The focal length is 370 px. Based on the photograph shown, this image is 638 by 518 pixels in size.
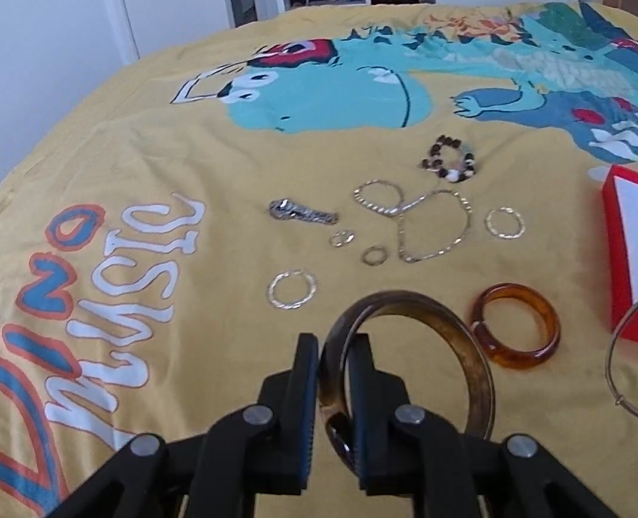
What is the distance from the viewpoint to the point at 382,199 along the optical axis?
0.361m

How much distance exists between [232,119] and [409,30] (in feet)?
1.863

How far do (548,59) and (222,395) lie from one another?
858mm

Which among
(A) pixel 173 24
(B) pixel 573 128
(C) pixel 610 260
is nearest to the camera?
(C) pixel 610 260

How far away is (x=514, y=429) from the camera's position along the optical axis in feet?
0.646

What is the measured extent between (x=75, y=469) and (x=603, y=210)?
0.543 meters

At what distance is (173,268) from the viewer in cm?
32.7

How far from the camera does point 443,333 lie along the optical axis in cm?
14.0

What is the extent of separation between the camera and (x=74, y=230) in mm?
384

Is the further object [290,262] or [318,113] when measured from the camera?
[318,113]

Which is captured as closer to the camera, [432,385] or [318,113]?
[432,385]

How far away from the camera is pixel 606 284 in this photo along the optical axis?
0.253m

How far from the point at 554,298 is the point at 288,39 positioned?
33.40 inches

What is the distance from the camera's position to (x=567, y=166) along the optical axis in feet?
1.183

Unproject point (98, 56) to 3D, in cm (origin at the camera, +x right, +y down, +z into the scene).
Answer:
(-134.1, -119.3, 166.2)

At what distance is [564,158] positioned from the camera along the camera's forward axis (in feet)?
1.215

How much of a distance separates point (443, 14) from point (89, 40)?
190.8 cm

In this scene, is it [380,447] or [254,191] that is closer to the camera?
[380,447]

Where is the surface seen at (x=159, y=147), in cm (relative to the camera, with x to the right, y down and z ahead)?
(-23.6, -16.2, 48.5)

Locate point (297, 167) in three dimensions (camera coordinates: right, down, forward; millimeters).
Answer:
(-25, -105, 412)

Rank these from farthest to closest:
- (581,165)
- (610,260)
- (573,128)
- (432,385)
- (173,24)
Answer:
1. (173,24)
2. (573,128)
3. (581,165)
4. (610,260)
5. (432,385)

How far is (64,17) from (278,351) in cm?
216.8

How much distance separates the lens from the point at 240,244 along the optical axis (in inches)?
13.49
